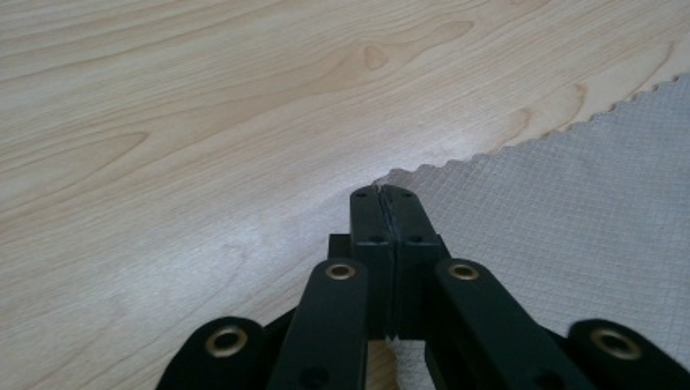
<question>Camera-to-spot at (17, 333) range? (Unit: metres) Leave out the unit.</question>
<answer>0.110</answer>
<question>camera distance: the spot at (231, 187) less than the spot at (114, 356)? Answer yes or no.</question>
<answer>No</answer>
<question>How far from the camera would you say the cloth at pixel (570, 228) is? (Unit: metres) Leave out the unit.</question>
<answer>0.120</answer>
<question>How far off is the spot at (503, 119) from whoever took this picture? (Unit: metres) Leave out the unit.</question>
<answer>0.155</answer>
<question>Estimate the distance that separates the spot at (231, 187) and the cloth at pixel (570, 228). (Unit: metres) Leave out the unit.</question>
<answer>0.122</answer>
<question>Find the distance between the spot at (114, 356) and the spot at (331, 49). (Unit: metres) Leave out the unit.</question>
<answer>0.148</answer>
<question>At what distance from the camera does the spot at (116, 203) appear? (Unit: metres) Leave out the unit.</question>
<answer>0.130</answer>
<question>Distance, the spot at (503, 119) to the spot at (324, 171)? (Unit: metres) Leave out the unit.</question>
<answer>0.083</answer>
